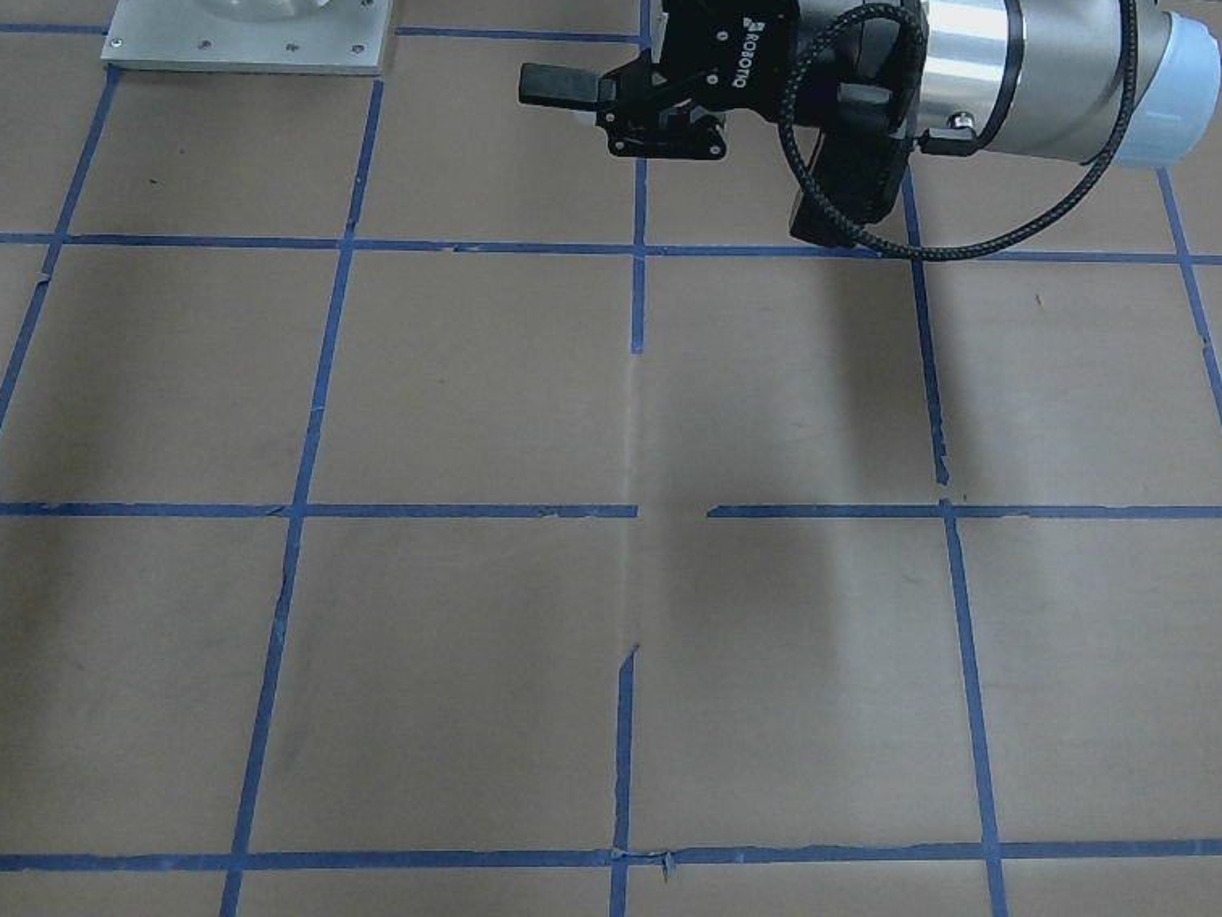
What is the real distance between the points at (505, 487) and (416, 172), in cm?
31.6
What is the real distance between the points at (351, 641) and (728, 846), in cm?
29.7
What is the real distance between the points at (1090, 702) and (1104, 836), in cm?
8.9
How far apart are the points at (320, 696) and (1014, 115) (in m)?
0.596
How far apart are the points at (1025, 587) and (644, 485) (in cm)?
29.5
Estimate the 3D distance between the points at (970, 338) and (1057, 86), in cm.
44.8
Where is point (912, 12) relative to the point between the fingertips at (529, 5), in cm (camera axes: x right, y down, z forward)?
17.2, 0.4, -0.3
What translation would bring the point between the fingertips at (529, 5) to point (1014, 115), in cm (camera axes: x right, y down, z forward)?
22.2, 4.8, 1.0
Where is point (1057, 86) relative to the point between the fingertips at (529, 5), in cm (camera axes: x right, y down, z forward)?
24.0, 3.6, 0.3
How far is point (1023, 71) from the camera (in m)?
0.508
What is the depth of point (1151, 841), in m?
0.752
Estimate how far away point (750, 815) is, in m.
0.750
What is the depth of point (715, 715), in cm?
77.9
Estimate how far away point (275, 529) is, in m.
0.831
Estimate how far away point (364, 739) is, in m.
0.763
